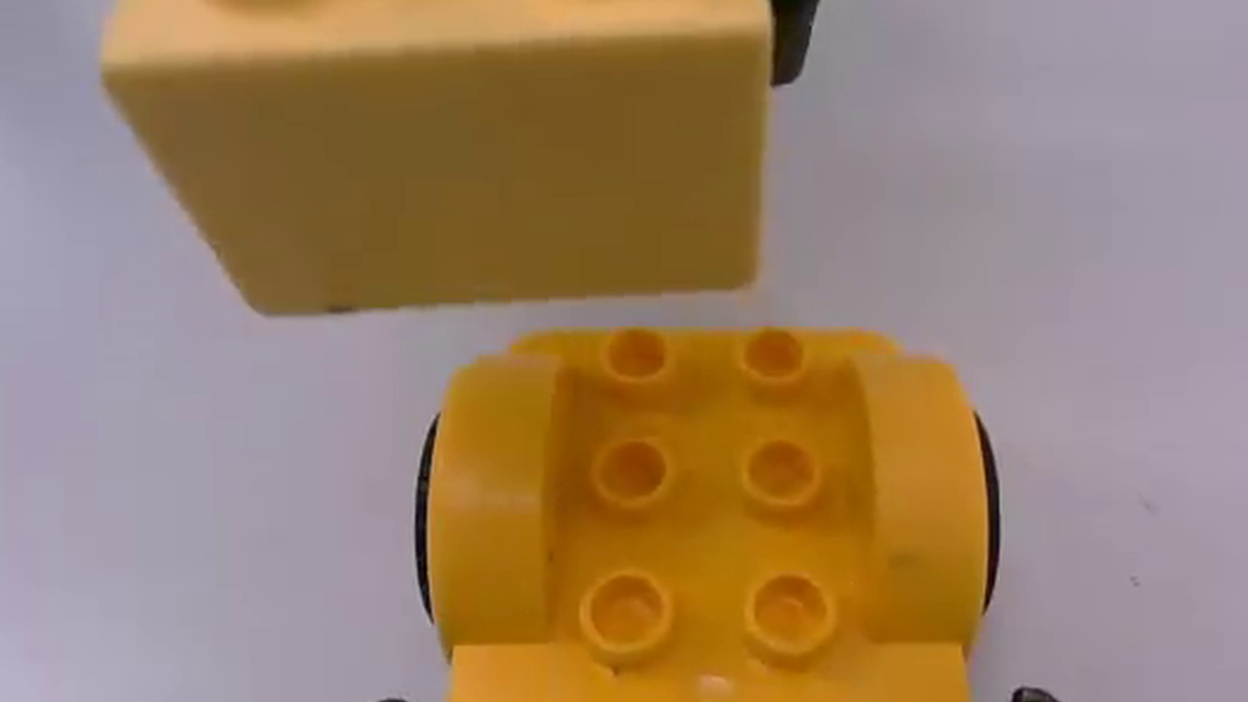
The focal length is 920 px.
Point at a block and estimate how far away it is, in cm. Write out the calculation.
Position in the image: (425, 71)
Opposite edges: (104, 76), (768, 76)
Size in pixels = 768 - 104 = 664 px
True size ~ 3.3 cm
Distance = focal length * true size / size in pixels = 920 * 3.3 / 664 = 4.6 cm
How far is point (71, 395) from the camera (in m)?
0.14
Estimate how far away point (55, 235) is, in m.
0.17
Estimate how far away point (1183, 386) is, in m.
0.13
